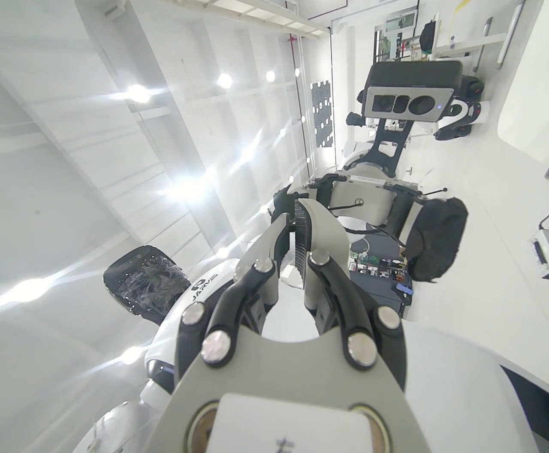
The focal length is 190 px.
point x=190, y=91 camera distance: 14 ft
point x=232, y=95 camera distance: 16 ft
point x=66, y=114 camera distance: 9 ft
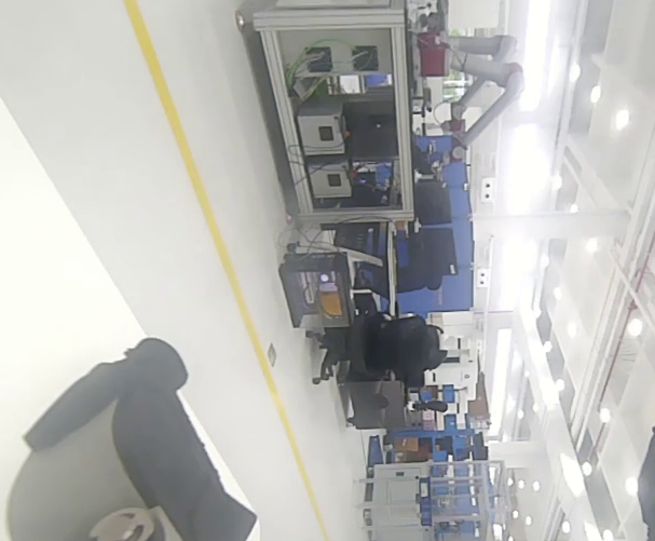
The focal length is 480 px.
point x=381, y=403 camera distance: 16 ft
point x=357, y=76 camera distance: 11 ft
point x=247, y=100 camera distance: 10 ft
